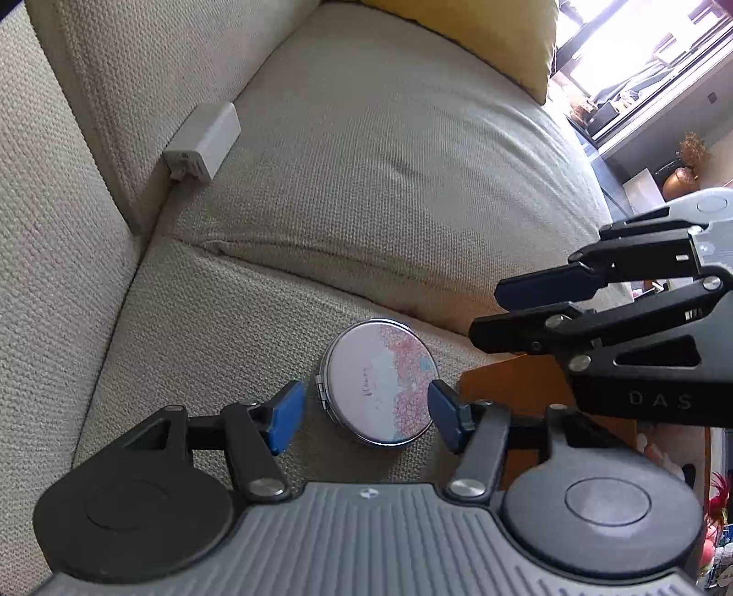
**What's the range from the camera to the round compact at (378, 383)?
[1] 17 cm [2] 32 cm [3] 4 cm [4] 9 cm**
[1] 17 cm

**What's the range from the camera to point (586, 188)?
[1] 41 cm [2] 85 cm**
[1] 41 cm

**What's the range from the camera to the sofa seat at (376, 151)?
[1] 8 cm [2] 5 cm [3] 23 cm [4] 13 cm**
[3] 23 cm

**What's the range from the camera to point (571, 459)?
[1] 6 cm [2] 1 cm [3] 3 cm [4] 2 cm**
[1] 6 cm

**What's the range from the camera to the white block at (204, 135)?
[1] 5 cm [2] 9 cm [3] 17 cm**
[3] 17 cm

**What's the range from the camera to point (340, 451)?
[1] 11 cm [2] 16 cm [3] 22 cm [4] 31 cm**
[2] 16 cm

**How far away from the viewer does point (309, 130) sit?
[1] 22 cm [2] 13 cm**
[1] 22 cm

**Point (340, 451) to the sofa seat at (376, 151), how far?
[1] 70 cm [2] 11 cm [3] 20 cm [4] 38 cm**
[3] 20 cm

